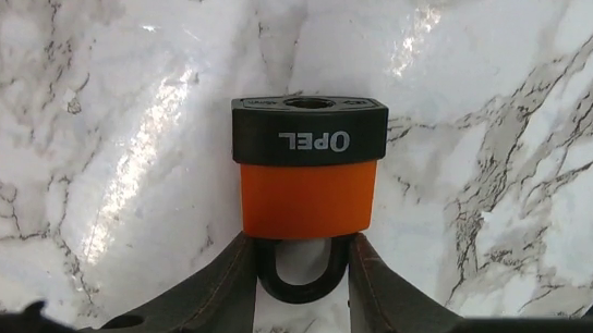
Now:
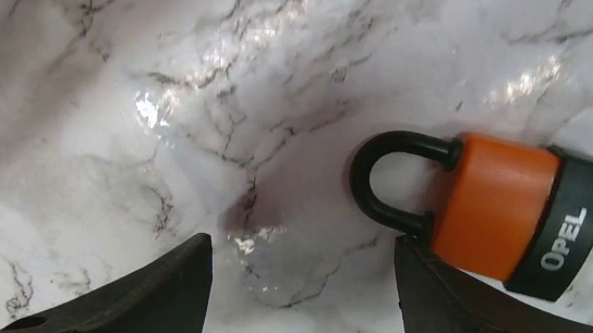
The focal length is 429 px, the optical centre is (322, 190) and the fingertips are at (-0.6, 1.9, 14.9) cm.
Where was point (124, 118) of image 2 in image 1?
out of view
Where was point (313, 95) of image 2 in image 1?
[63, 137]
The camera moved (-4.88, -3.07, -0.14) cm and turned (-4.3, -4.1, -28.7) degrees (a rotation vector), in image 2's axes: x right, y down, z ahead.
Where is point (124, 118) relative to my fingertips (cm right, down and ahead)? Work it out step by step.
Match in image 1: out of view, so can't triangulate
Depth ≈ 14.6 cm
Right of the camera = (x - centre x) · depth / focal length = (124 - 322) · 14.6 / 429 = -6.7 cm
Down from the camera = (y - centre y) · depth / focal length = (118 - 190) · 14.6 / 429 = -2.5 cm
Offset = (right, down, depth) - fingertips = (-6.7, -2.5, 14.6) - (-0.6, 1.9, 14.9) = (-6.1, -4.4, -0.3) cm
Between the fingers? no
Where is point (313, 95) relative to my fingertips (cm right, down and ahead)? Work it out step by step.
Match in image 1: (63, 137)
Lens distortion: small
Corrected for the turn = (63, 137) rotated by (4.3, 4.1, 28.7) degrees = (160, -2)
Disparity in x = 160 - 313 = -153 px
Pixels from centre = 160 - 322 = -162 px
Depth = (focal length · move right - pixels from centre · move ahead) / disparity = (429 · (-4.88) - (-162) · (-0.14)) / (-153) = (-2093.52 - 22.68) / (-153) = -2116.2 / (-153) = 13.8 cm
Right of the camera = (x - centre x) · depth / focal length = (313 - 322) · 13.8 / 429 = -0.3 cm
Down from the camera = (y - centre y) · depth / focal length = (95 - 190) · 13.8 / 429 = -3.1 cm
Offset = (right, down, depth) - fingertips = (-0.3, -3.1, 13.8) - (-0.6, 1.9, 14.9) = (0.3, -5.0, -1.1) cm
Between the fingers? no
